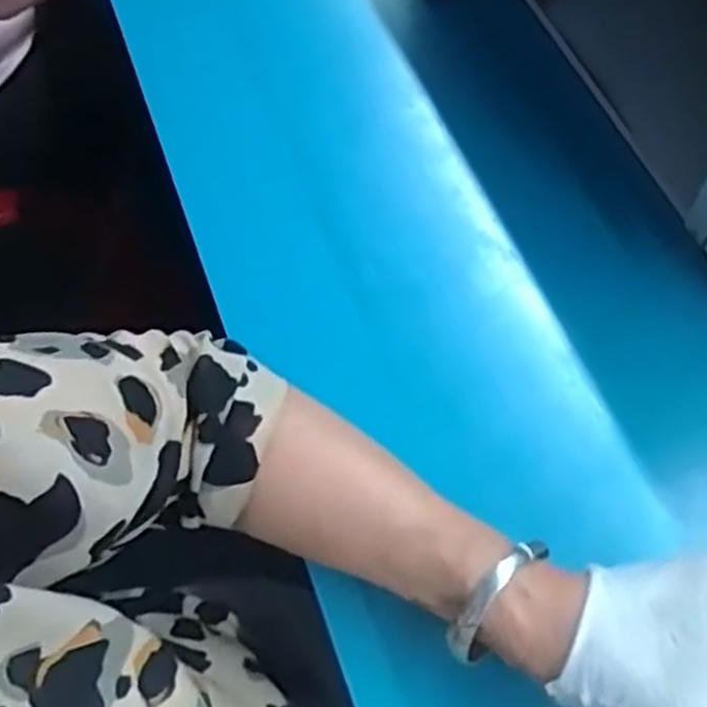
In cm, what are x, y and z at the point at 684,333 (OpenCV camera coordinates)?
(26.2, -1.6, 60.3)

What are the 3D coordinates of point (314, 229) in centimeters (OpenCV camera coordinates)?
(-2.7, -9.2, 57.4)

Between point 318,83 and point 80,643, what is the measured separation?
17.14 inches

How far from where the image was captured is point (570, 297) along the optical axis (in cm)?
68.3

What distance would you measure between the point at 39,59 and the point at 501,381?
682 millimetres

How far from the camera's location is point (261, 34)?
2.110 ft

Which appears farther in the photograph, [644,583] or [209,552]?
[209,552]

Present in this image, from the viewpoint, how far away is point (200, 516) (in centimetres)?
43.5

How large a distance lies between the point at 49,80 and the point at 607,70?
628 mm

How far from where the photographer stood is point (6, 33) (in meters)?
0.779

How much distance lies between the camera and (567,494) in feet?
1.476

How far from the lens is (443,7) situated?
0.622 meters

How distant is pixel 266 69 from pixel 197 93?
0.192 feet

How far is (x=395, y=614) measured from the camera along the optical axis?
431 mm

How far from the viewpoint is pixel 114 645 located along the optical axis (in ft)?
1.102

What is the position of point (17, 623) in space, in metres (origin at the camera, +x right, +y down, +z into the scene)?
(-0.108, 0.085, 0.297)

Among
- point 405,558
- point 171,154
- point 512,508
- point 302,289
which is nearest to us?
point 405,558

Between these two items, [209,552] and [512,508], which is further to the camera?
[209,552]

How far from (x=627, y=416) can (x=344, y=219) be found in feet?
0.950

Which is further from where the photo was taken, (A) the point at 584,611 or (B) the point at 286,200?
(B) the point at 286,200

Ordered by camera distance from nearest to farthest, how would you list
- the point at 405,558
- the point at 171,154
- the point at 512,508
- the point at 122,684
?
1. the point at 122,684
2. the point at 405,558
3. the point at 512,508
4. the point at 171,154

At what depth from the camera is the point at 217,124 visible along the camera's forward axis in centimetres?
62.8

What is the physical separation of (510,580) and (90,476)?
18.0 cm
